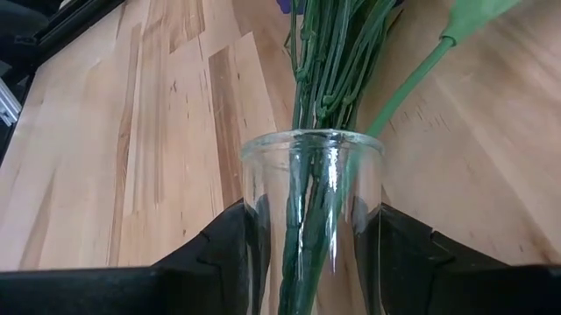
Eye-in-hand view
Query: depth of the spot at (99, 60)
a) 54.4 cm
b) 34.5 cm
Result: b
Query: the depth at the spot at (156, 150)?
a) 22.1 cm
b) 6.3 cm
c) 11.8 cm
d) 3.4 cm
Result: a
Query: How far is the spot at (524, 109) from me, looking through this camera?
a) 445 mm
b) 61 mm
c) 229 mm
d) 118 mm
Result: d
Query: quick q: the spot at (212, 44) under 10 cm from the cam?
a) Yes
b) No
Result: b
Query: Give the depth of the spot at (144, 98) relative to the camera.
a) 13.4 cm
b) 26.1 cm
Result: b
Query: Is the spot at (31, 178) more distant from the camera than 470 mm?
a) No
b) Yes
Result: a
